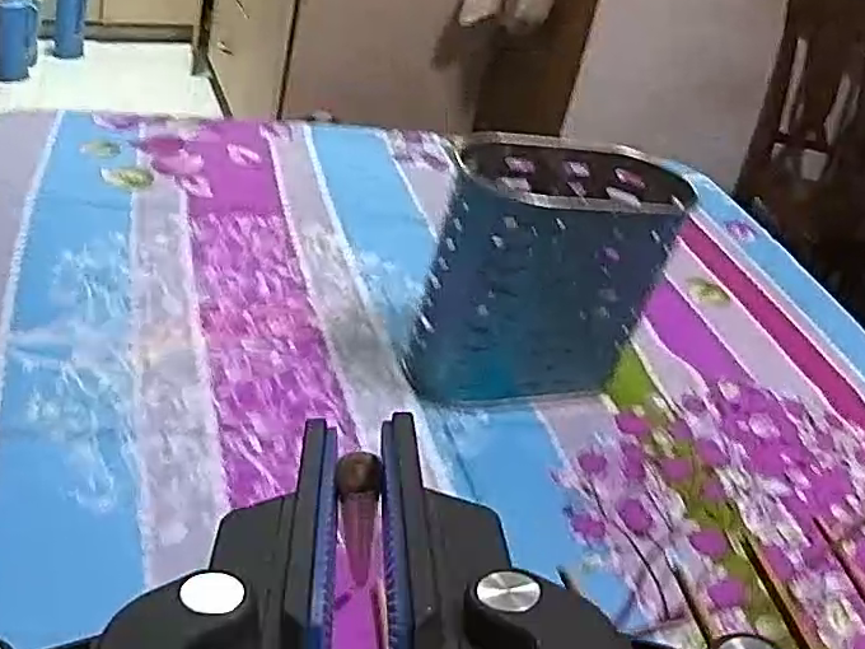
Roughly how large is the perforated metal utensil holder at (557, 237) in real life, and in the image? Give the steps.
True size ≈ 15.6 cm
Edges: (518, 397), (584, 148)
Size in the image = sqrt((584 - 518)^2 + (397 - 148)^2) = 258 px
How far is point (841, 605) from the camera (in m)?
0.352
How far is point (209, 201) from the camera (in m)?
0.605
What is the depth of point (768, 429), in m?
0.483
